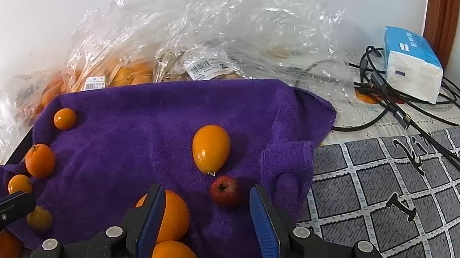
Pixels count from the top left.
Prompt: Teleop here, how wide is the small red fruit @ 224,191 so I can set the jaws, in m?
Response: 0.021 meters

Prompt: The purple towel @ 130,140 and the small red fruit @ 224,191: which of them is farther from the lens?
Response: the purple towel

